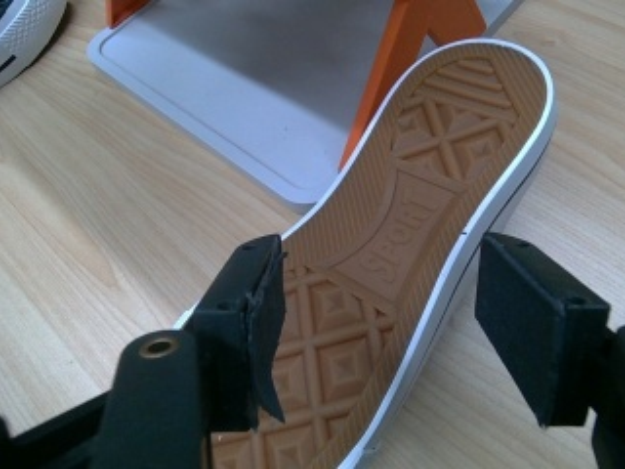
### Which is nearest the camera out of the surface at 616,391 and the tan sole at pixel 413,196?
the surface at 616,391

### Find the real distance, not the image one, between the surface at 469,36 and the tan sole at pixel 413,196. Measure in centimeters.
Estimated: 14.0 centimeters.

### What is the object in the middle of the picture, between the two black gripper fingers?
An upside-down shoe

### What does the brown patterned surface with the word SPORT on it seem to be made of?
It seems to be made of rubber.

### The surface at 416,202 — depth (centimeters)?
16.3 centimeters from the camera.

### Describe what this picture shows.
A shoe lies sole-up on a light wood-look surface between two black gripper fingers, with a grey board with orange supports behind it and part of another shoe in the top left corner.

